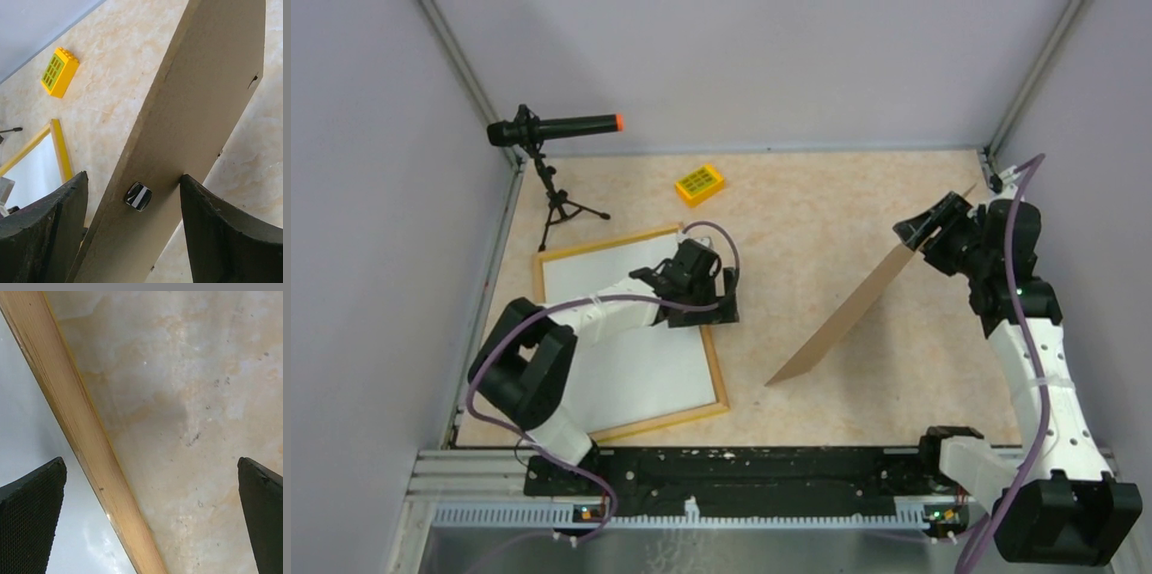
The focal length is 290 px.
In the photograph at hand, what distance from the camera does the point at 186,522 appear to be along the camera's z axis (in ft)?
0.677

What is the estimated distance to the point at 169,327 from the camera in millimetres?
149

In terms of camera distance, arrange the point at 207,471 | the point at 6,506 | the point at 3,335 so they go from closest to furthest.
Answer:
1. the point at 6,506
2. the point at 3,335
3. the point at 207,471

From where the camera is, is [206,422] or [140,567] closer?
[206,422]

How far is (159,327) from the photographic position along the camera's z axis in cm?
14.8

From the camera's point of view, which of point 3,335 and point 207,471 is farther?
point 207,471

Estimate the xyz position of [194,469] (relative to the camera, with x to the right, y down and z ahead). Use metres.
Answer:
(0.034, 0.024, 0.189)

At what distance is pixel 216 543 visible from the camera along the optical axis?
0.730 feet

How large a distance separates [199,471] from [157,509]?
38mm

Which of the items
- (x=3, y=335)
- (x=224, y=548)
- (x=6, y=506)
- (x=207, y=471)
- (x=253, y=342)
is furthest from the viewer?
(x=224, y=548)

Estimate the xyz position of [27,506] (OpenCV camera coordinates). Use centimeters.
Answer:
(-4.0, 2.6, 10.4)

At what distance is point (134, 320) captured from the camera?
0.143 metres

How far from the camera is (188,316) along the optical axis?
0.150 metres

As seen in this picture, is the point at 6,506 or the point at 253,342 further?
the point at 253,342

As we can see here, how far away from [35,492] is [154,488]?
0.091m

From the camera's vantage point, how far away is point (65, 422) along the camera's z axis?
153 mm

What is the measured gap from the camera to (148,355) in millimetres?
152

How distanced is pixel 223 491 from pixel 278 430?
0.184 feet

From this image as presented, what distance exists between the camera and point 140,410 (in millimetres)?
164

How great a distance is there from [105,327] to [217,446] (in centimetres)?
10.0

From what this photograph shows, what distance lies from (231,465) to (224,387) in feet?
0.182

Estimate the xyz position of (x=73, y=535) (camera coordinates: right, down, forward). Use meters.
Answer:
(-0.043, 0.065, 0.186)

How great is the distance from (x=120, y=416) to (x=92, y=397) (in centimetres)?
1.9
